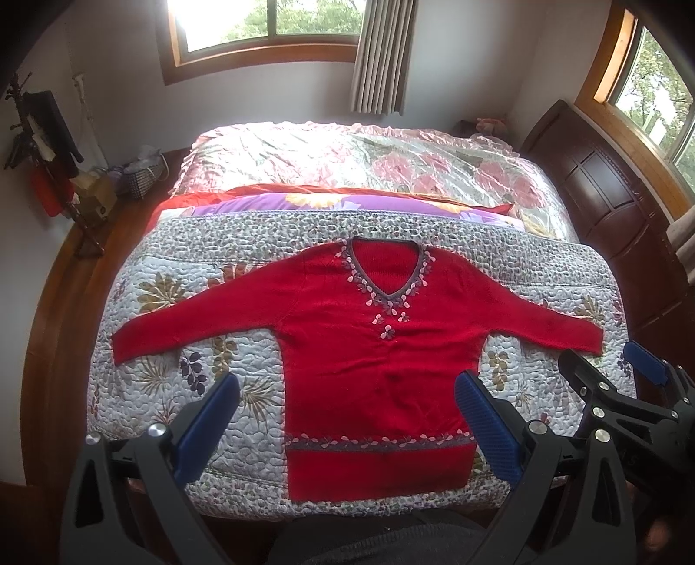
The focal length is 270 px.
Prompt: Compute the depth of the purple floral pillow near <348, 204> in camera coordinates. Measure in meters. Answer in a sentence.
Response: Seen from the camera, the purple floral pillow near <348, 204> lies at a depth of 0.672 meters.

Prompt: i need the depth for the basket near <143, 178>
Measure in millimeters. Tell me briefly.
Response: The depth of the basket near <143, 178> is 1582 millimeters.

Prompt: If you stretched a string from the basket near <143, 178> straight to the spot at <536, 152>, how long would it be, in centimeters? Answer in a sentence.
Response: Taking depth into account, the basket near <143, 178> and the spot at <536, 152> are 293.7 centimeters apart.

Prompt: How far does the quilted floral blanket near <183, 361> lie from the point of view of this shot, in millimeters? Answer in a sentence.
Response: The depth of the quilted floral blanket near <183, 361> is 488 millimeters.

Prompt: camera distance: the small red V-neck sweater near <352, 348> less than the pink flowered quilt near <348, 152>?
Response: yes

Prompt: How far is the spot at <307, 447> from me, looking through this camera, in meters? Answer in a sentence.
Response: The distance from the camera to the spot at <307, 447> is 0.455 meters.

